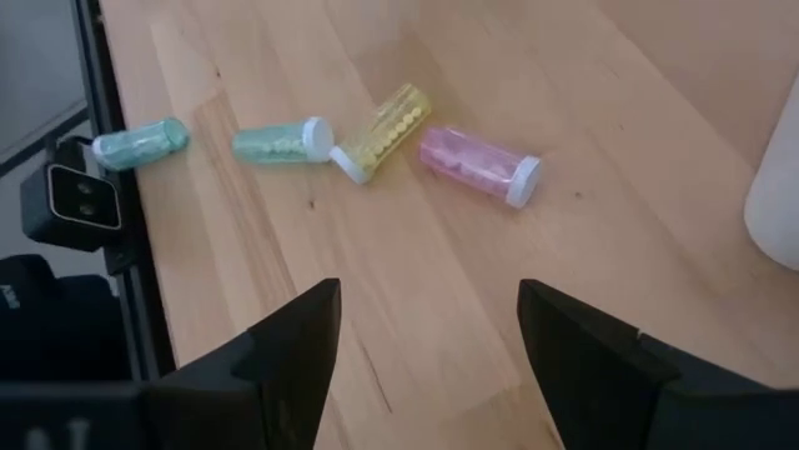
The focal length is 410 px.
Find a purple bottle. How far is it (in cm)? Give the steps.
Position in the image: (475, 159)
Edges: (425, 135), (533, 186)
Span in pixels = √((533 − 425)² + (186 − 135)²) = 119 px
Actual span ≈ 6.6 cm
Depth = focal length × actual span / span in pixels = 410 × 6.6 / 119 = 22.7 cm
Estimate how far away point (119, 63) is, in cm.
35.4
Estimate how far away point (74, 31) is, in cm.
40.0
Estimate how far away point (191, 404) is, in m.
0.036
